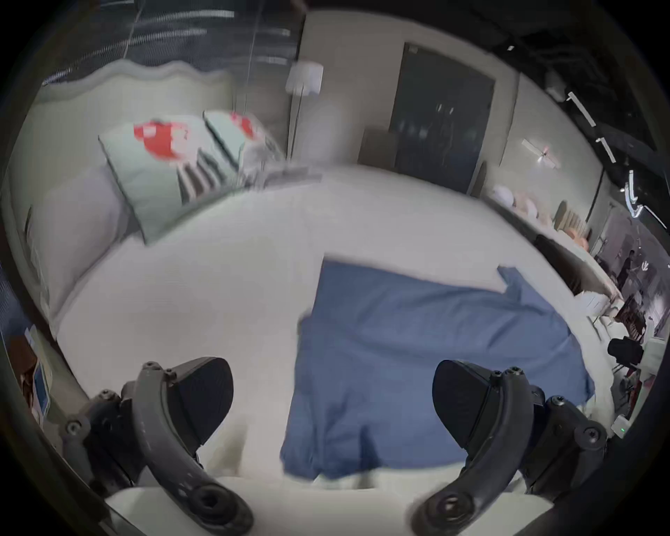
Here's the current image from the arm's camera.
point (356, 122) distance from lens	85.8 inches
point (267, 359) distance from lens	8.1 inches
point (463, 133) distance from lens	79.8 inches
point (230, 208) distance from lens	19.4 inches
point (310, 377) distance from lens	7.8 inches
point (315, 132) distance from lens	89.4 inches
